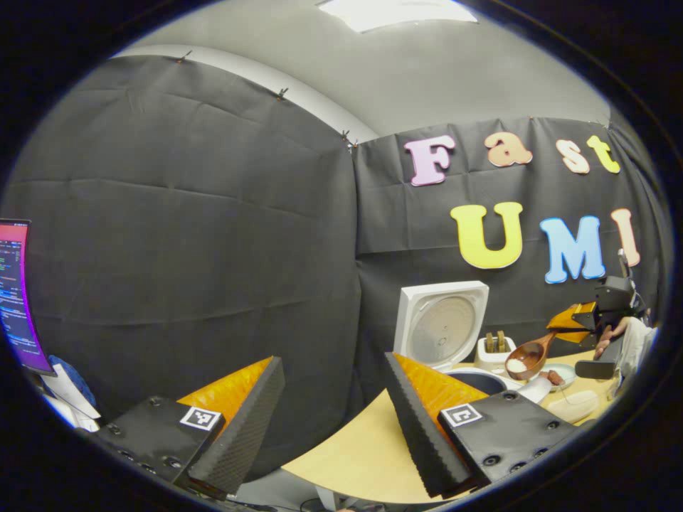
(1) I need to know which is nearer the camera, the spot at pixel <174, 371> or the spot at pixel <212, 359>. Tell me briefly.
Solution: The spot at pixel <174, 371>, by the look of it.
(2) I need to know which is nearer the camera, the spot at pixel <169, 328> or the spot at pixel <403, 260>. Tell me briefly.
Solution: The spot at pixel <169, 328>, by the look of it.
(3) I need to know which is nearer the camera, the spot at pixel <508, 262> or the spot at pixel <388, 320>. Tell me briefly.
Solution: The spot at pixel <508, 262>, by the look of it.
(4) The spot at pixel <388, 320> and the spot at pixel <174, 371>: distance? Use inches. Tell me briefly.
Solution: Somewhere around 38.2 inches.
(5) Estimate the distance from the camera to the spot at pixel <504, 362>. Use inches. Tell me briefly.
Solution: Approximately 18.7 inches.
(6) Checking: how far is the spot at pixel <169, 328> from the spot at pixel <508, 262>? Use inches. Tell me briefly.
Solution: Best guess: 49.1 inches.
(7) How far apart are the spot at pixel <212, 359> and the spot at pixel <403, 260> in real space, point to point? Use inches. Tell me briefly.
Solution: Close to 37.7 inches.
